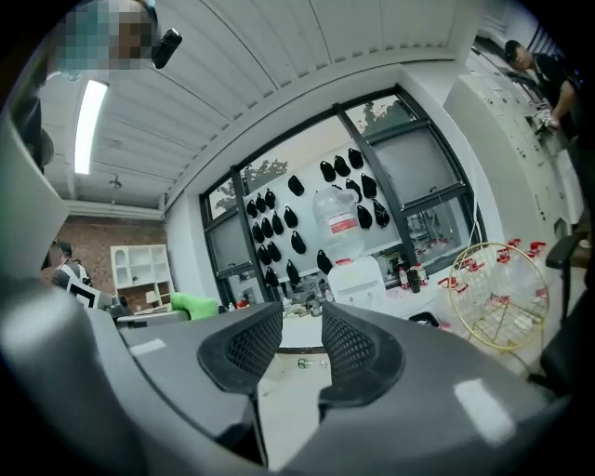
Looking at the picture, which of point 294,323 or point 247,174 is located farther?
point 247,174

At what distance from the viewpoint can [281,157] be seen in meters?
1.694

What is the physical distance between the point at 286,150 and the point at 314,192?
2.438ft

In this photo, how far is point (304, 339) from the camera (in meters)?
1.175

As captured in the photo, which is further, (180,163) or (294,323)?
(180,163)

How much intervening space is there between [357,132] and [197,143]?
2104 millimetres

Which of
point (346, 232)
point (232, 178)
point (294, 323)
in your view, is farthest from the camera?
point (232, 178)

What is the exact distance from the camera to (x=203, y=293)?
5.736 feet

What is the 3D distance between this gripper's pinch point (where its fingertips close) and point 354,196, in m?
0.815

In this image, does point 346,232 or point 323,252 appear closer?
point 346,232

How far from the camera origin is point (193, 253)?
182.3cm

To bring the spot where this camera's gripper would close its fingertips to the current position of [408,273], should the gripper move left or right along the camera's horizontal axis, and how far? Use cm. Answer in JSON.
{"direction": "right", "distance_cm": 92.4}

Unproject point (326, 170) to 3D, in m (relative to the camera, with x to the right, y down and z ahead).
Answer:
(0.294, -0.699, 1.427)

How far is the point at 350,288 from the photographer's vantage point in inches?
29.13

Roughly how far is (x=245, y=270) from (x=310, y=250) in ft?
3.065

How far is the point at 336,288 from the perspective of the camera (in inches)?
30.20

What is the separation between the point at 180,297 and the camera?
0.492 feet

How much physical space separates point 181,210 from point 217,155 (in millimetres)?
1201

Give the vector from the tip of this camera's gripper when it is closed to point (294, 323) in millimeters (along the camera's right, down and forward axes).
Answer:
(-46, 813, 1137)

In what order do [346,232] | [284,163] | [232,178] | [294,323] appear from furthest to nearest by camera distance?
1. [232,178]
2. [284,163]
3. [294,323]
4. [346,232]

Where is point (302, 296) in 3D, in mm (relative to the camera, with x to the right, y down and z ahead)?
(35, 733, 1596)

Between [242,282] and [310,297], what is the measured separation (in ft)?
3.762

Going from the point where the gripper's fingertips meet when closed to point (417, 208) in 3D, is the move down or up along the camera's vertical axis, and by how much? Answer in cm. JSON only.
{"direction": "up", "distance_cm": 30.0}

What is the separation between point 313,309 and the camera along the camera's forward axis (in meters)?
1.237

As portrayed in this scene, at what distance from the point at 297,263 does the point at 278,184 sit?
0.997 meters

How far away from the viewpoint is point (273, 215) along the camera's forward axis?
5.526 ft

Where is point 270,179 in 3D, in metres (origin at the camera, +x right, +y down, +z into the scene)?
(-0.387, -0.722, 1.744)
